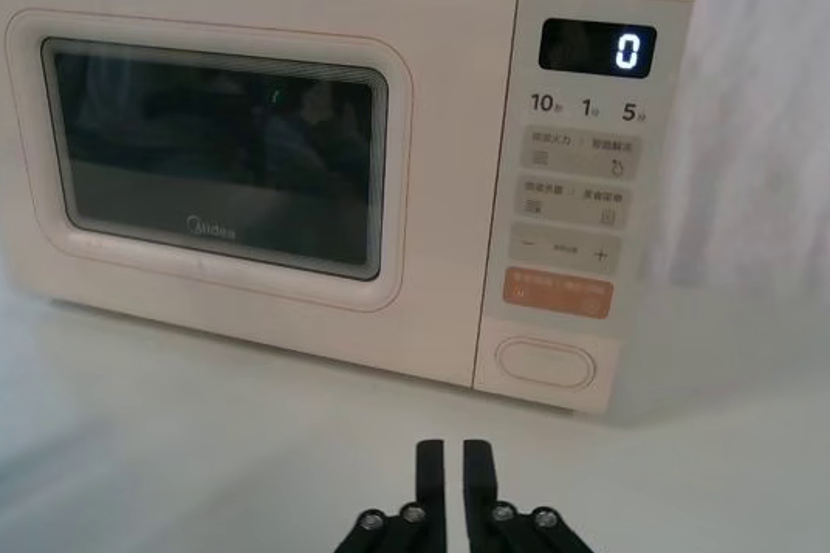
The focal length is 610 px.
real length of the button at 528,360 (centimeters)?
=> 5.7
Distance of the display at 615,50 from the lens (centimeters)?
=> 28.9
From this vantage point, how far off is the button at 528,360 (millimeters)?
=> 360
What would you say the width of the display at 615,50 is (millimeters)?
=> 23
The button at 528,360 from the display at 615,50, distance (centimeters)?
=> 17.7
